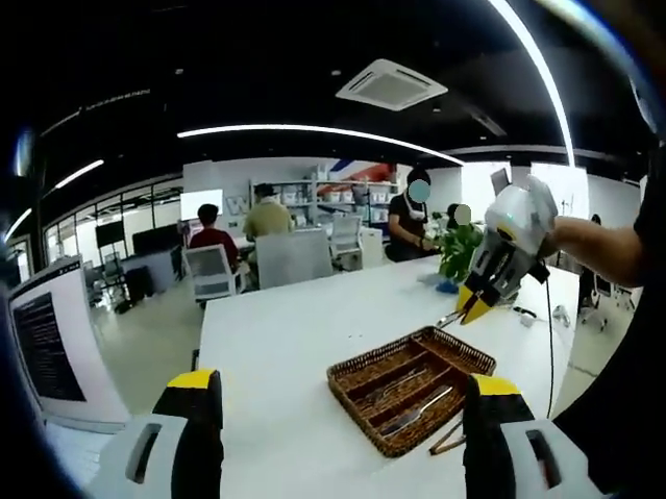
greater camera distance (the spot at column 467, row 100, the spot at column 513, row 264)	The spot at column 467, row 100
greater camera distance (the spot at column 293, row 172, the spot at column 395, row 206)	The spot at column 293, row 172
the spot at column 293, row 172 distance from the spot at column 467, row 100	4.27 metres
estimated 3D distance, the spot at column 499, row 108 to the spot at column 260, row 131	4.53 metres
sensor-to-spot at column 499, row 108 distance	2.16 metres
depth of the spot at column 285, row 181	5.24 metres
